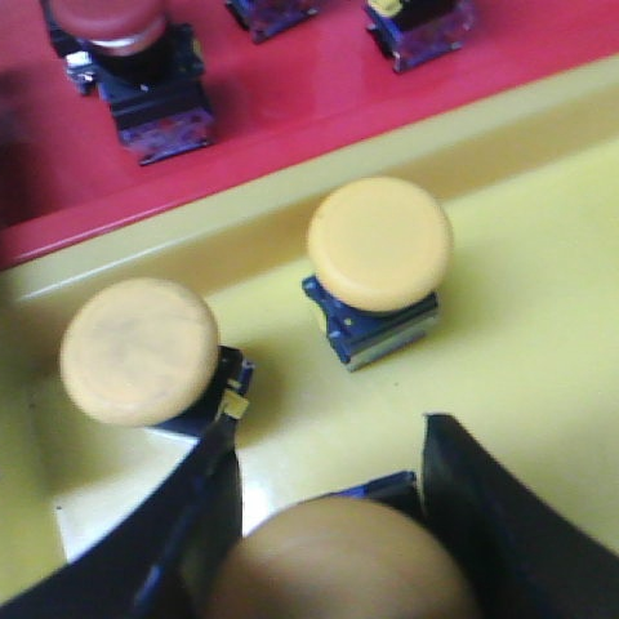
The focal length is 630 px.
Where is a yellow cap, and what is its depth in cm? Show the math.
Pixel: (379, 239)
Endpoints: (308, 244), (451, 244)
Span in pixels = 451 − 308 = 143 px
Physical span ≈ 3.7 cm
Depth = focal length × physical span / span in pixels = 630 × 3.7 / 143 = 16.3 cm
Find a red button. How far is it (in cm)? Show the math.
Pixel: (107, 19)
Endpoints: (56, 20), (155, 20)
Span in pixels = 155 − 56 = 99 px
Physical span ≈ 3.1 cm
Depth = focal length × physical span / span in pixels = 630 × 3.1 / 99 = 19.7 cm
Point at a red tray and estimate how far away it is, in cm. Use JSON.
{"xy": [41, 179], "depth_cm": 26.1}
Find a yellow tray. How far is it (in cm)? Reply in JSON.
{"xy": [583, 351], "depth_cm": 23.1}
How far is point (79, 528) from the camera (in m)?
0.214
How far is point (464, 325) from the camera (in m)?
0.236
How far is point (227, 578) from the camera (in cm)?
8.7
